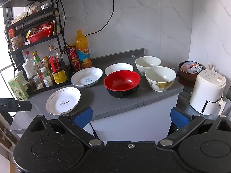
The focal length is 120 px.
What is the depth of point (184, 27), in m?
1.00
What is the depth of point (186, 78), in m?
0.94
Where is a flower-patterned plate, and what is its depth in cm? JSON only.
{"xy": [63, 100], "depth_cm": 53.6}
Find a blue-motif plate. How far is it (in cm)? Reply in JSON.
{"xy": [86, 77], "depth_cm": 72.1}
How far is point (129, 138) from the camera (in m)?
0.66
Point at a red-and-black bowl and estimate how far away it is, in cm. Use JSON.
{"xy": [122, 84], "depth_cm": 59.8}
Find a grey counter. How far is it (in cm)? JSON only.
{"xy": [98, 99], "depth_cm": 54.8}
